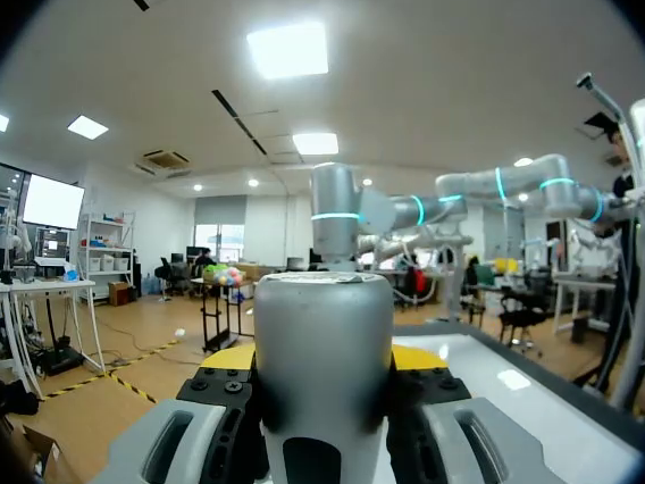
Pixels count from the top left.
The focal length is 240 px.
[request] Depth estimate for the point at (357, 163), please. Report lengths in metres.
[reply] 3.930m
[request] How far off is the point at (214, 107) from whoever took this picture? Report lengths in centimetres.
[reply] 220.4cm
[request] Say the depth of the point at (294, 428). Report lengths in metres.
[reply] 0.065m
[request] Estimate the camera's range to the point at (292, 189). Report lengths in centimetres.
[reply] 506.4cm
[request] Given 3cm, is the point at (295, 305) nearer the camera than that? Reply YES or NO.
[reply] NO
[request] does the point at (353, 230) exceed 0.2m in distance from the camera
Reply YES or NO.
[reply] YES
